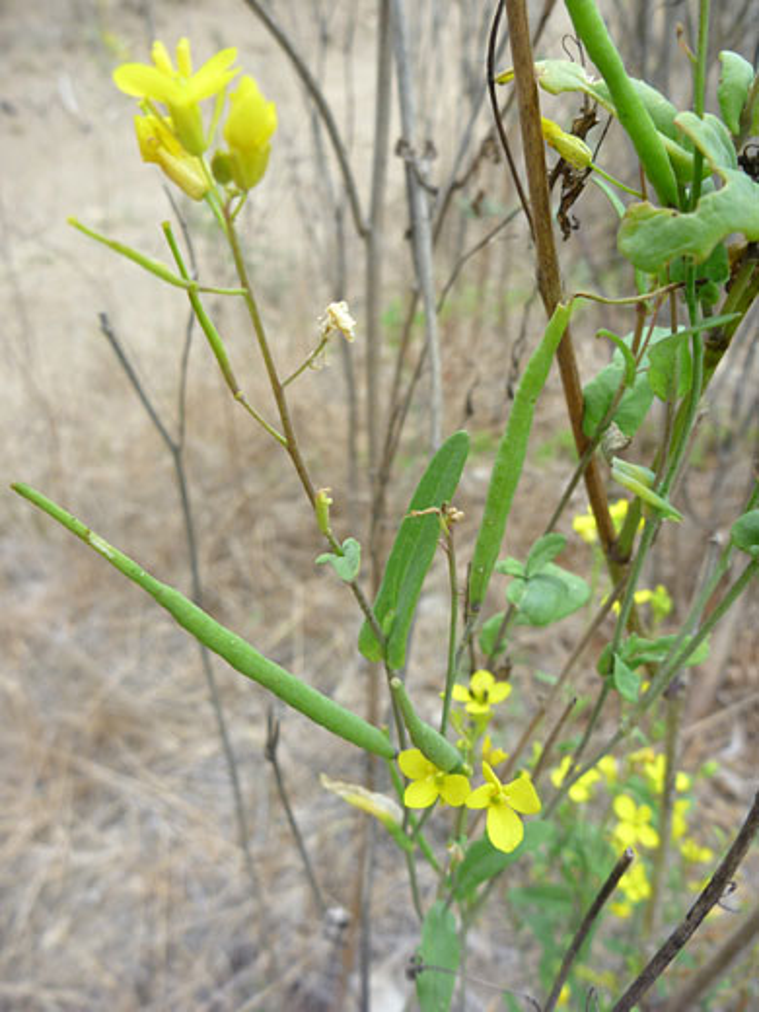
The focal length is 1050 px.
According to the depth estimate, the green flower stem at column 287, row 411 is 0.138m from the camera.
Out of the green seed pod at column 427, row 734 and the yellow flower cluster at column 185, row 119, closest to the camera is the yellow flower cluster.
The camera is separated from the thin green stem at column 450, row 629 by 0.157m.
